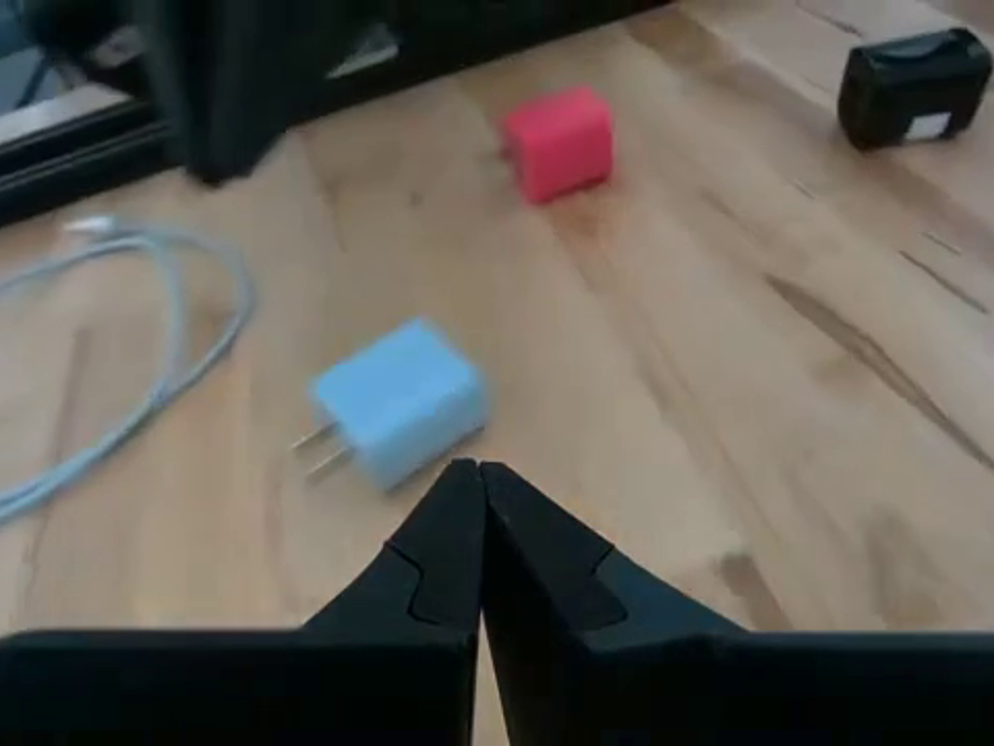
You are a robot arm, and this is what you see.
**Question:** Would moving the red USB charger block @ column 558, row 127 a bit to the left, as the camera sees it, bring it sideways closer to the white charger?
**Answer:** yes

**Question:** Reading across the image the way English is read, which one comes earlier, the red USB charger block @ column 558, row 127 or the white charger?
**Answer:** the white charger

